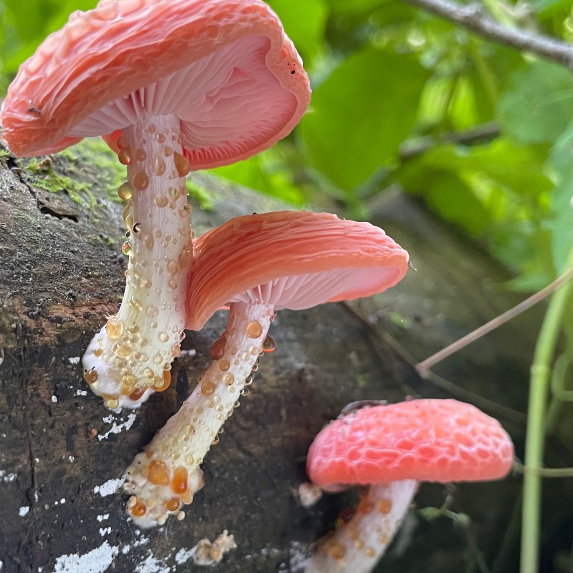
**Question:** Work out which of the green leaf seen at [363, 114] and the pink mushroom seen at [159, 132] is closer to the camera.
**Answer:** pink mushroom

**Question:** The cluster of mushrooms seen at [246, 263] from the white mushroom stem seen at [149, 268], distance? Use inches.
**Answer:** 0.6

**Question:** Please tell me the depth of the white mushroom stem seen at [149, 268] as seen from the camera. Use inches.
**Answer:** 3.7

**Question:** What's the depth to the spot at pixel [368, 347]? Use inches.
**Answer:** 5.8

